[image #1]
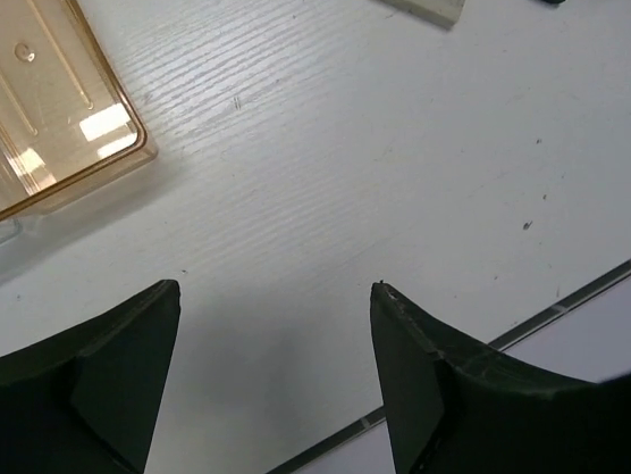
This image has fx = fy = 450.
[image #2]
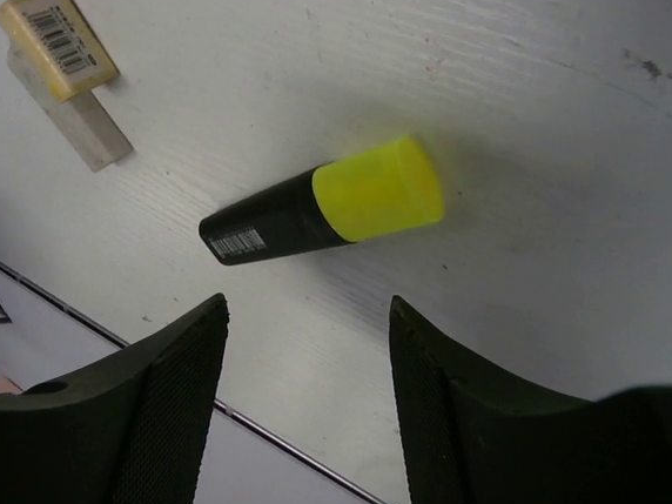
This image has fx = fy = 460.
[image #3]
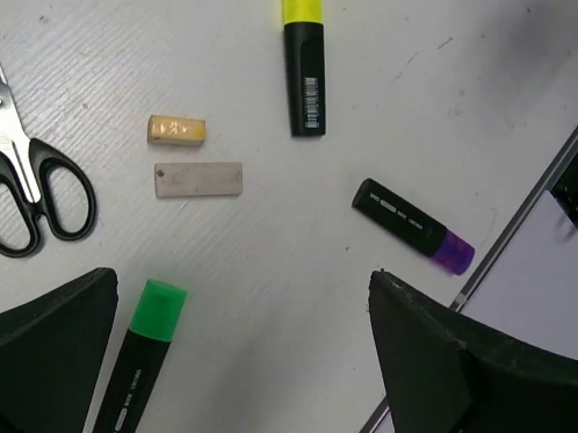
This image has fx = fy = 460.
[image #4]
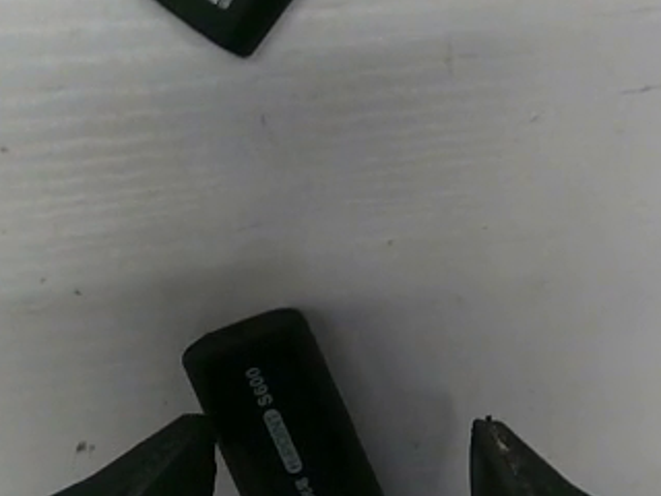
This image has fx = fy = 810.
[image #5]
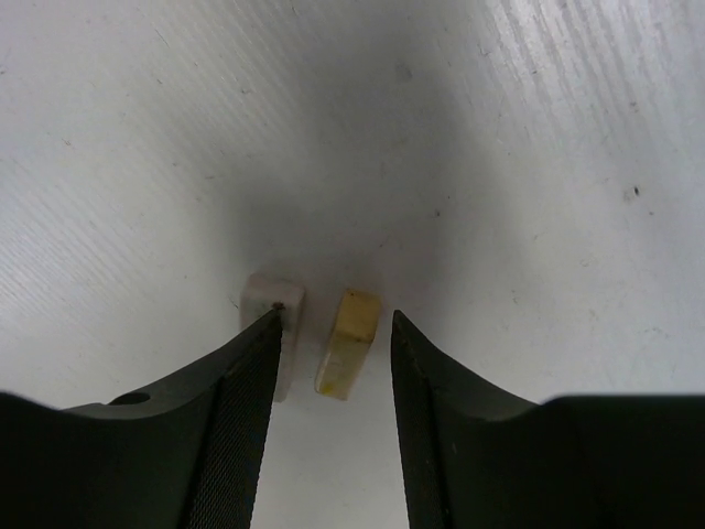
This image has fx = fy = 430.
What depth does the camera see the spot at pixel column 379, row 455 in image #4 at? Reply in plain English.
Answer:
Roughly 6.6 inches from the viewpoint.
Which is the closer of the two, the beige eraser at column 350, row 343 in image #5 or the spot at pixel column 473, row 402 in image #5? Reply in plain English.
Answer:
The nearer one is the spot at pixel column 473, row 402 in image #5.
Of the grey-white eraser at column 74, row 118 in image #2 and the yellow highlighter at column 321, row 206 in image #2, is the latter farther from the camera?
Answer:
Nope
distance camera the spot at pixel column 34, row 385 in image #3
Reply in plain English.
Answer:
Roughly 3.7 inches.
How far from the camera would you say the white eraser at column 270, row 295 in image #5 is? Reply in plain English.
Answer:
About 5.8 inches.
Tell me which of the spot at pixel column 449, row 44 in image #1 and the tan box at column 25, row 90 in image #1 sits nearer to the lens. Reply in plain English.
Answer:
The tan box at column 25, row 90 in image #1 is nearer the lens.
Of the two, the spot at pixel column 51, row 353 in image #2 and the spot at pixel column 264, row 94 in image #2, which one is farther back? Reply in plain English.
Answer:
That would be the spot at pixel column 51, row 353 in image #2.
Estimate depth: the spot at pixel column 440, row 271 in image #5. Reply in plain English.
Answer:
The depth is 5.5 inches.
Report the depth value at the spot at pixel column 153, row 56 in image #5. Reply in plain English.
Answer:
4.6 inches.
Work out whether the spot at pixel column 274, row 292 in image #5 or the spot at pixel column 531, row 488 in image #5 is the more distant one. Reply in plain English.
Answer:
The farther one is the spot at pixel column 274, row 292 in image #5.
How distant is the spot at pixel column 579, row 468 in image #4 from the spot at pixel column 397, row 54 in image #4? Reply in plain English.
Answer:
About 3.9 inches apart.
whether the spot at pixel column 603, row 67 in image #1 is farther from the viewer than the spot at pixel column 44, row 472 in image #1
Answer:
Yep
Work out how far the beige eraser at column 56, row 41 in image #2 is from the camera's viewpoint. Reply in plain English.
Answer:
Looks like 6.0 inches.
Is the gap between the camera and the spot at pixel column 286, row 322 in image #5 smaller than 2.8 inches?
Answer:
Nope
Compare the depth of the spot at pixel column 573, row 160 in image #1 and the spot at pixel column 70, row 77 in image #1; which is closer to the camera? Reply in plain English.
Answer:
Should be the spot at pixel column 70, row 77 in image #1.
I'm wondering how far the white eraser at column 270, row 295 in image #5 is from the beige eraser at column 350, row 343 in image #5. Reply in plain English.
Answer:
Close to 1.3 inches.
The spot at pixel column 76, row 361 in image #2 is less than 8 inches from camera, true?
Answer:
Nope
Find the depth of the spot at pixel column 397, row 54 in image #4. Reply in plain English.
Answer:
The depth is 5.6 inches.
